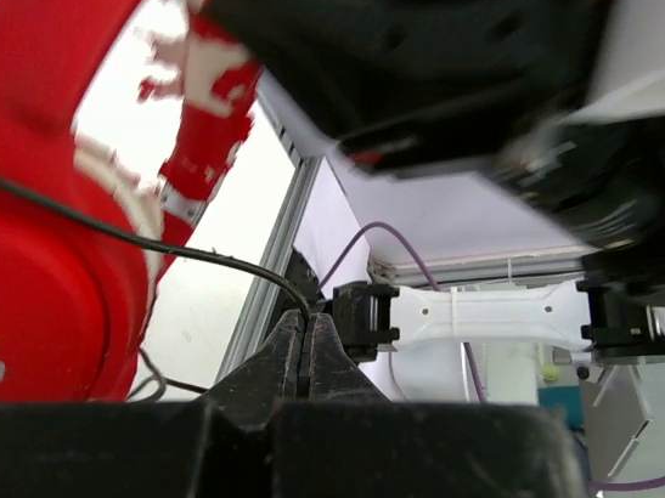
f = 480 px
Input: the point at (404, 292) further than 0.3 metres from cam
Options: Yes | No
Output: Yes
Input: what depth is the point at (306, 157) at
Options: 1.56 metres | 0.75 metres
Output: 0.75 metres
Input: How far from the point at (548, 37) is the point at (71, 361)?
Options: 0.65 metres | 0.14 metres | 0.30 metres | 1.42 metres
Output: 0.14 metres
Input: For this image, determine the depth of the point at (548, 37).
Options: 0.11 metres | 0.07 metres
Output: 0.11 metres
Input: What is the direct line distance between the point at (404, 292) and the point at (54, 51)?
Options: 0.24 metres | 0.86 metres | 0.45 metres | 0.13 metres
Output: 0.45 metres
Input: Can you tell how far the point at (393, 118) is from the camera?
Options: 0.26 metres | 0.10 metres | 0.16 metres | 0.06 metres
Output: 0.16 metres
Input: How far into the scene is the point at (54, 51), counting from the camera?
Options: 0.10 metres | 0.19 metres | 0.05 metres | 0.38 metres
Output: 0.10 metres
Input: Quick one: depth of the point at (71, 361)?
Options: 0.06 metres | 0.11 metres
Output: 0.11 metres
